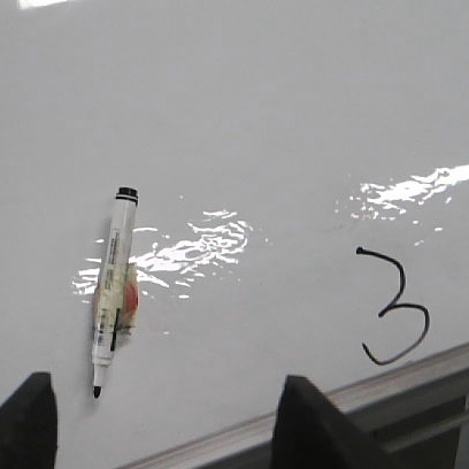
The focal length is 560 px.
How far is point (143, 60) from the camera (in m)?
0.415
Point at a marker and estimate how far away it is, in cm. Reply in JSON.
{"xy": [112, 282], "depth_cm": 37.4}
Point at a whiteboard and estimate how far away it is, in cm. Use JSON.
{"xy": [285, 135], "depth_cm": 43.2}
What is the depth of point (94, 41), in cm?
40.9
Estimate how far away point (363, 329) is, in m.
0.429
